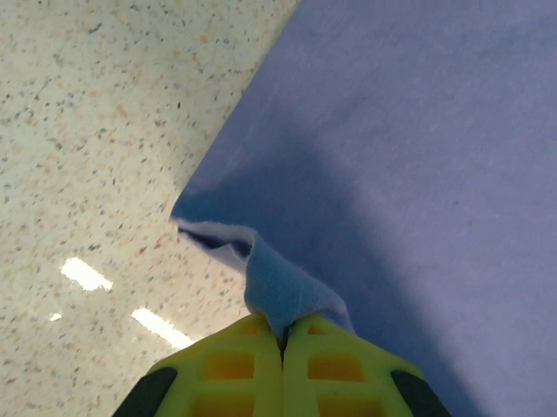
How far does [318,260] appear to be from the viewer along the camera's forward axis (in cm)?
21.2

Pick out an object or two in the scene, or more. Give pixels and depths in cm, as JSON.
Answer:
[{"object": "speckled table", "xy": [87, 130], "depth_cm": 18.4}, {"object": "purple t-shirt", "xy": [418, 174], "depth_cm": 21.7}]

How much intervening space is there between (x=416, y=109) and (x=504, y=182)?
8.2cm

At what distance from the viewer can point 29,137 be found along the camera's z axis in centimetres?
18.0

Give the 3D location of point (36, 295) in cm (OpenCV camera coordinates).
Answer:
(-13.5, 4.9, 18.8)

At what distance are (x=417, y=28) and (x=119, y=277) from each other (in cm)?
23.4

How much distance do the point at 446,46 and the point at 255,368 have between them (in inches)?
8.96

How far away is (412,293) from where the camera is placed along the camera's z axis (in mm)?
224

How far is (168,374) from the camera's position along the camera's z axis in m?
0.061

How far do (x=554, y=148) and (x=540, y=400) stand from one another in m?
0.185

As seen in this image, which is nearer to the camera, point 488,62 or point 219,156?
point 219,156

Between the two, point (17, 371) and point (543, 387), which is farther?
point (543, 387)

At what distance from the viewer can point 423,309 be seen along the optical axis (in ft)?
0.744

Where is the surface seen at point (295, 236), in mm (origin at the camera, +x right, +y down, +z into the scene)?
(10, 18, 208)

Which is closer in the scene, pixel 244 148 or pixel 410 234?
pixel 244 148

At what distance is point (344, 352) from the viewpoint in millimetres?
69

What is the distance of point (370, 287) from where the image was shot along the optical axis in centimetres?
21.9

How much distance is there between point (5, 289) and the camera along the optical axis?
0.185 m
